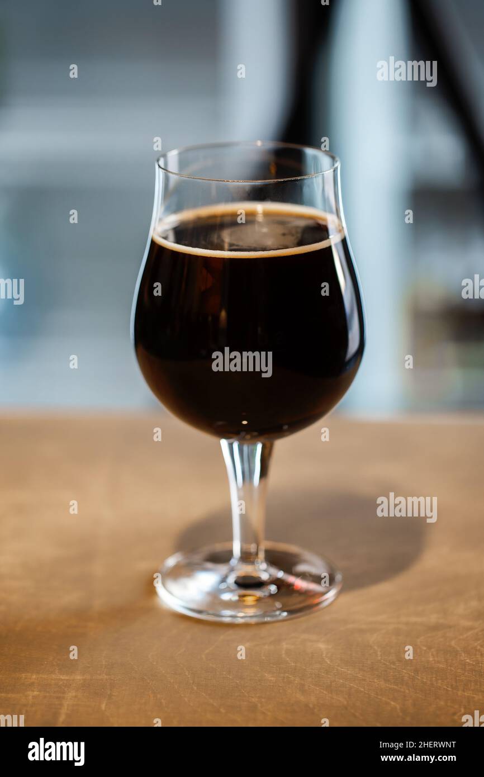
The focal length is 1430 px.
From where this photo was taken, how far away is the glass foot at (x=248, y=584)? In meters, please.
Maybe 0.514m.

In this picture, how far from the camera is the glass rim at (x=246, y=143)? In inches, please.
Depth: 20.6in.

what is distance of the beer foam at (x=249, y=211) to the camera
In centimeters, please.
That's 48.6cm.

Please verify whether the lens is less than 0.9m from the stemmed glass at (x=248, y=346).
yes

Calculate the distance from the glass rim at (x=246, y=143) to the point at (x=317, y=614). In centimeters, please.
Around 17.2cm.

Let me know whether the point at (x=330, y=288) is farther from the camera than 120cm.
no

